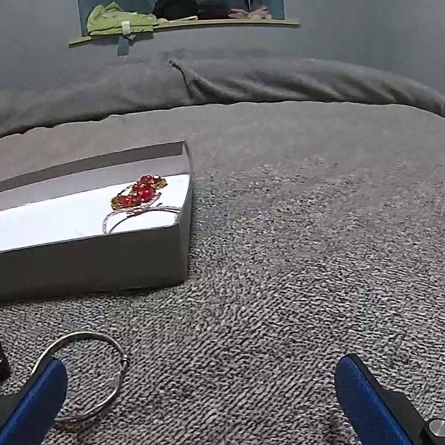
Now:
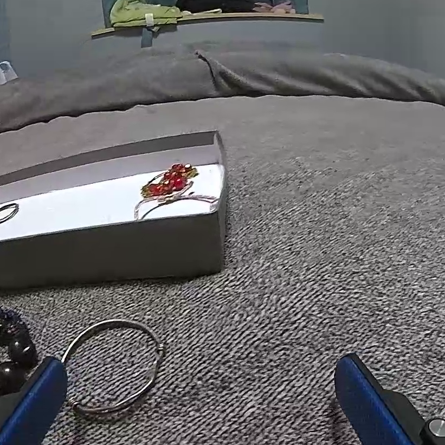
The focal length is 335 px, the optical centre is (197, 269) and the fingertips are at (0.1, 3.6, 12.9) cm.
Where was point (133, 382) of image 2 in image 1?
[99, 392]
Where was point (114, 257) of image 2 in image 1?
[81, 270]
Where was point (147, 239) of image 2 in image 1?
[114, 252]
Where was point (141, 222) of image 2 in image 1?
[107, 236]
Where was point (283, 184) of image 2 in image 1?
[250, 193]
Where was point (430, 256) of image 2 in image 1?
[395, 260]
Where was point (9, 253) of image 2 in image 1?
out of view
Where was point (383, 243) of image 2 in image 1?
[347, 248]
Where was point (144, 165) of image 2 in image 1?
[115, 176]
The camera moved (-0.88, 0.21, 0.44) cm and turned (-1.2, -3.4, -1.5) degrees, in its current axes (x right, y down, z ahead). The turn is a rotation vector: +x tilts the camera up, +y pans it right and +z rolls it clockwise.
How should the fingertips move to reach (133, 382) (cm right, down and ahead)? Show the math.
Same point in image 1: (99, 392)
Lens distortion: too large to triangulate
Depth ≈ 13.2 cm
Right of the camera ≈ -2.7 cm
Down from the camera ≈ 4.7 cm
From the fingertips = (right, down, depth) - fingertips = (-2.7, 4.7, 13.2) - (0.1, 3.6, 12.9) = (-2.8, 1.1, 0.3) cm
Is that point where the fingertips would close? maybe
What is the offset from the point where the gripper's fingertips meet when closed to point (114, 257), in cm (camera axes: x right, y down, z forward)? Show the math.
Same point in image 1: (81, 270)
Lens distortion: too large to triangulate
Depth ≈ 17.7 cm
Right of the camera = (x - centre x) × depth / focal length = (114 - 197) × 17.7 / 335 = -4.4 cm
Down from the camera = (y - centre y) × depth / focal length = (257 - 269) × 17.7 / 335 = -0.6 cm
From the fingertips = (right, down, depth) - fingertips = (-4.4, -0.6, 17.7) - (0.1, 3.6, 12.9) = (-4.5, -4.2, 4.8) cm
Is that point where the fingertips would close? no
